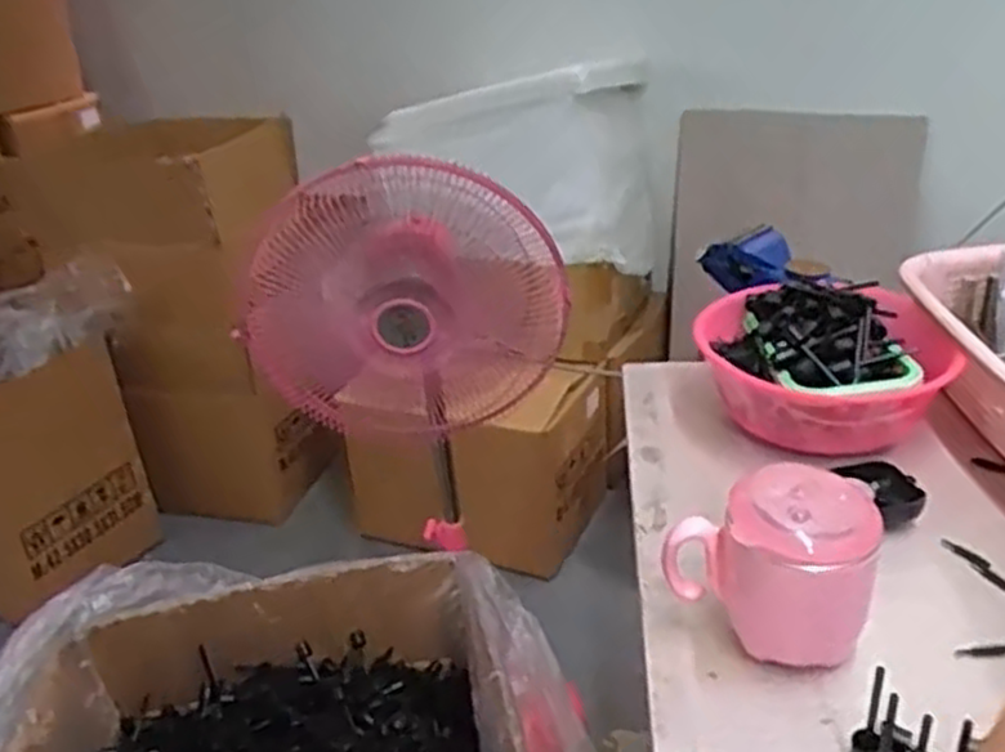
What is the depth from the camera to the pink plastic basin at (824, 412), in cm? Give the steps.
Edges: (702, 357), (966, 361)
Real size across the line of sight: about 19.9 cm
Apparent size = sqrt((966 - 702)^2 + (361 - 357)^2) = 264 px
Focal length: about 950 px
Depth = focal length * real size / apparent size = 950 * 19.9 / 264 = 71.6 cm
